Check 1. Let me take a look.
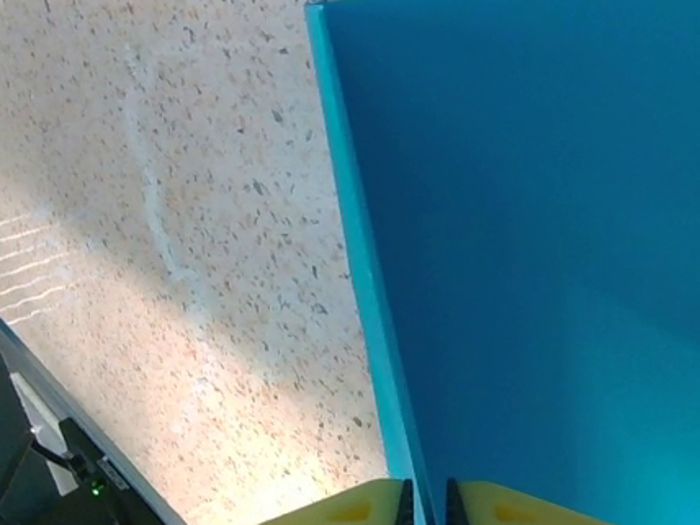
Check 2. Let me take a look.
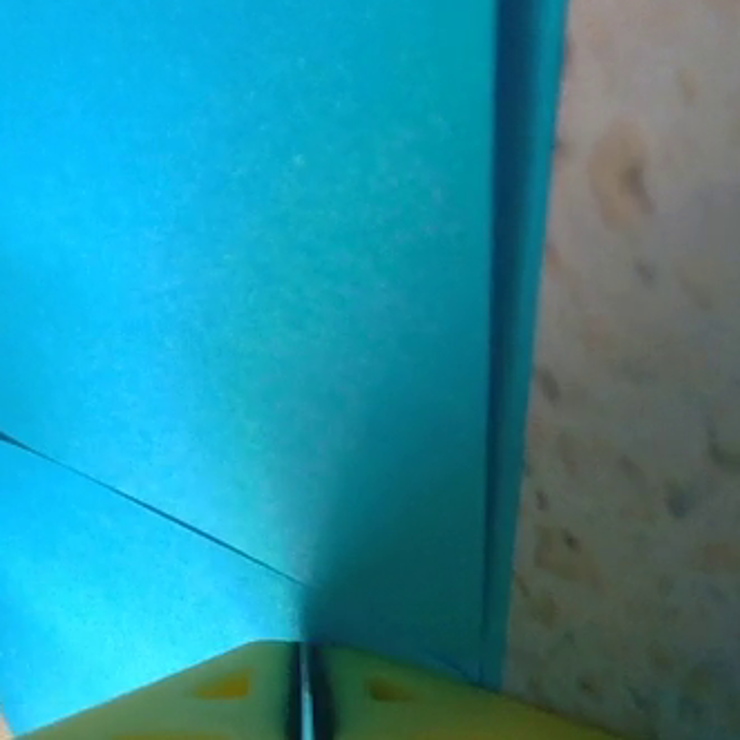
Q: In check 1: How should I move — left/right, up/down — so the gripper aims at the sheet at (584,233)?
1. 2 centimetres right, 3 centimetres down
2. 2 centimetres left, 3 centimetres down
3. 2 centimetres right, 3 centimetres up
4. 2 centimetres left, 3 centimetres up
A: 3.
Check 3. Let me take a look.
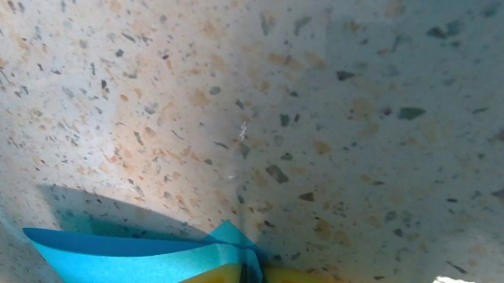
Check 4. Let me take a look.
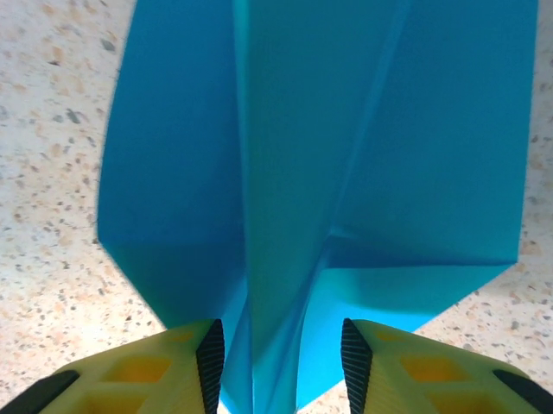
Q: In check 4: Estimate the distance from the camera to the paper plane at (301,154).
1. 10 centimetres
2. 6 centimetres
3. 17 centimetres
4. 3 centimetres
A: 1.
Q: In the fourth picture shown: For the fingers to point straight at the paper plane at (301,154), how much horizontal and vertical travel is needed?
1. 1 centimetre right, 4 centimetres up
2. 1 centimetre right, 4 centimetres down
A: 1.
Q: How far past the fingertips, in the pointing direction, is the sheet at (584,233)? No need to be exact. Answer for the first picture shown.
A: 3 centimetres
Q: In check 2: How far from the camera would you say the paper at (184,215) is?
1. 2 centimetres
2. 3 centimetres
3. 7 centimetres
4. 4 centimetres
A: 3.
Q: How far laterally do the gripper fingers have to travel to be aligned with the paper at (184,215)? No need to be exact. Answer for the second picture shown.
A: 1 centimetre left
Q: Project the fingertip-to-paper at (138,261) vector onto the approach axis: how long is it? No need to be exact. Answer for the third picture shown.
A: 1 centimetre
